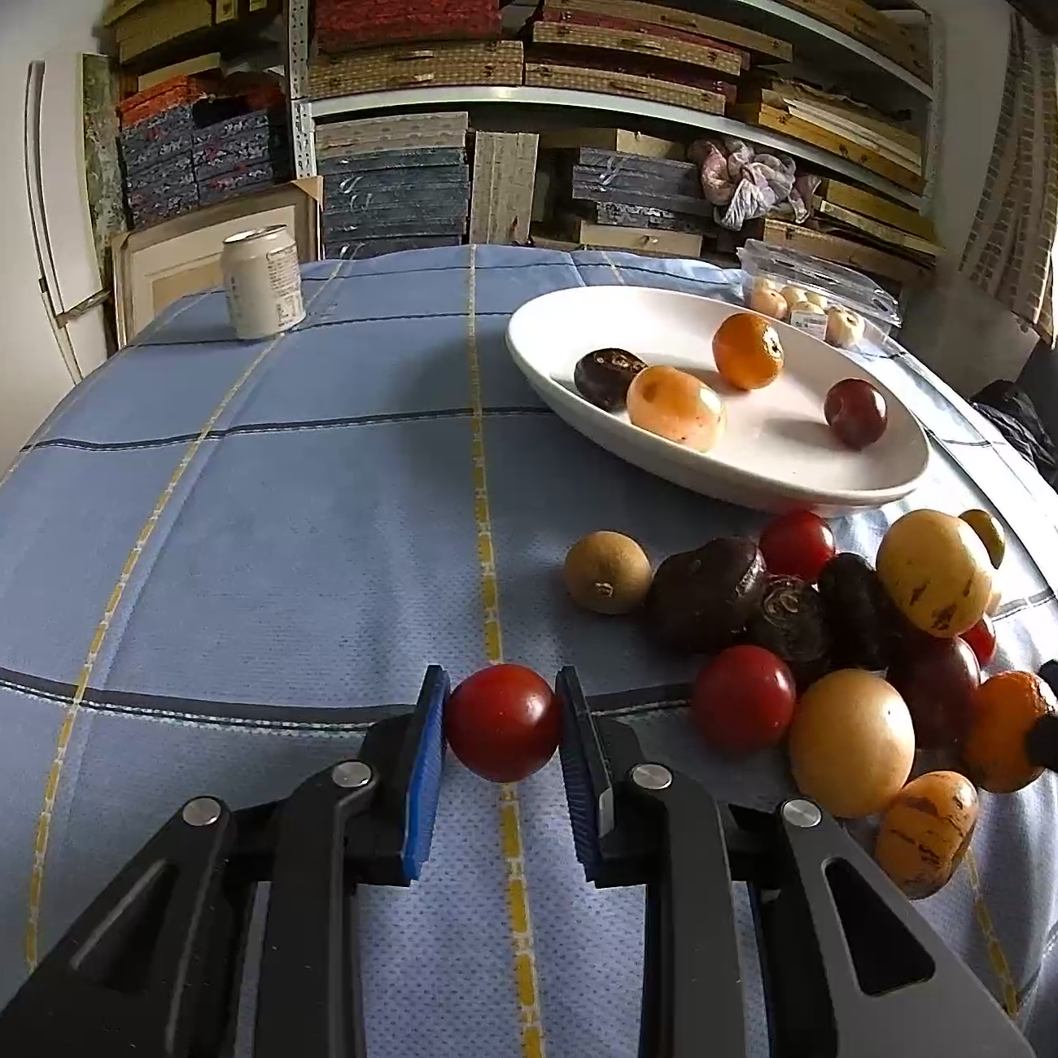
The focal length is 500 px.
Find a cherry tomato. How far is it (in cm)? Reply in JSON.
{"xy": [504, 720], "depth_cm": 10.7}
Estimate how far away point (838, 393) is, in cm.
23.2
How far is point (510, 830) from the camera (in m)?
0.118
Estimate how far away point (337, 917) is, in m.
0.049
